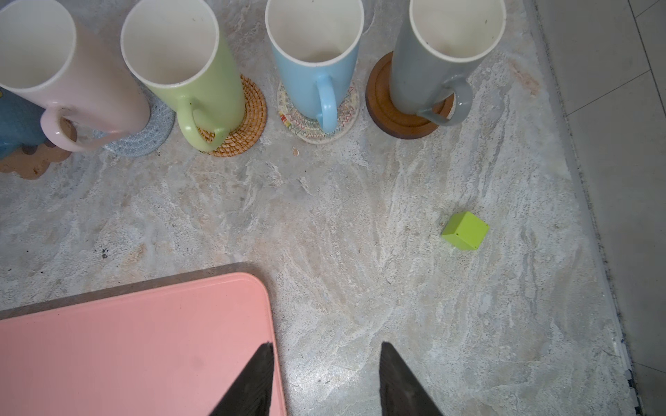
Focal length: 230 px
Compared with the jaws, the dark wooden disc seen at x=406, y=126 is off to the right.
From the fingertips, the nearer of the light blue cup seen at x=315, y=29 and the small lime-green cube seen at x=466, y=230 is the small lime-green cube.
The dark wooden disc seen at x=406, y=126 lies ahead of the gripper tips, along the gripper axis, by 247 millimetres.
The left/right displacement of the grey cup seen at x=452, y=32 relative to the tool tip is 129 millimetres right.
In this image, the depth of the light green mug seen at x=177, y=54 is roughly 231 millimetres.
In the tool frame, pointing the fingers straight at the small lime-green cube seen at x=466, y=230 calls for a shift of 157 millimetres right and 37 millimetres down.
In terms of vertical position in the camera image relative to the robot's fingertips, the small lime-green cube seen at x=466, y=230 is further up.
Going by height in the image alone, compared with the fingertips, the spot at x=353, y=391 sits lower.
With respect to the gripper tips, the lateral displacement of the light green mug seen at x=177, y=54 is 147 millimetres left.
